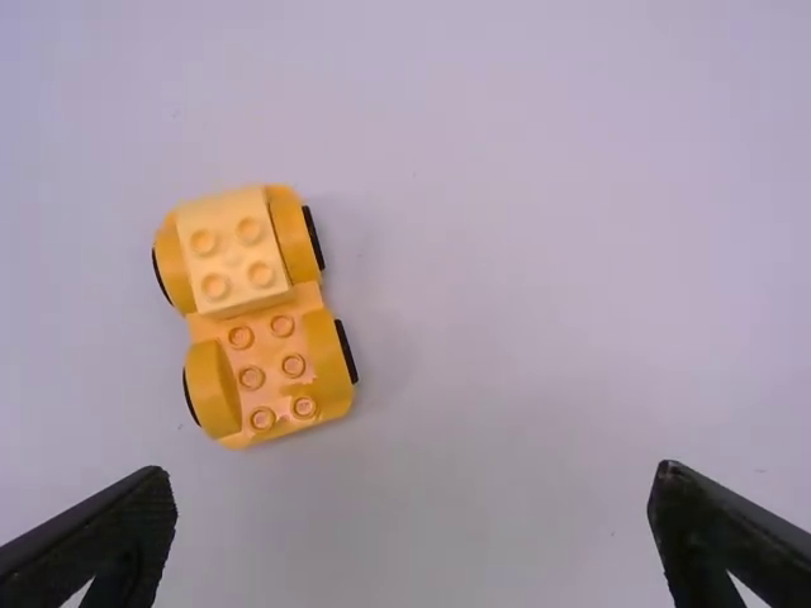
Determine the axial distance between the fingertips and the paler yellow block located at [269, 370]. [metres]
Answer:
0.087 m
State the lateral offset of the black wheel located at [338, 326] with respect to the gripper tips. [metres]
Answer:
0.027 m left
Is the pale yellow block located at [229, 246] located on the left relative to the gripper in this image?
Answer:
yes
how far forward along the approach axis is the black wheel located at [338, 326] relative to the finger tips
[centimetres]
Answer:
9.6 cm
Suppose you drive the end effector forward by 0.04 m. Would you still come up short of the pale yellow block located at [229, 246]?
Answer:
yes
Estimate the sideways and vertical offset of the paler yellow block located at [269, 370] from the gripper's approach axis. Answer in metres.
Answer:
0.053 m left and 0.029 m down
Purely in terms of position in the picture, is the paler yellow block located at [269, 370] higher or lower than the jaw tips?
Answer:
higher
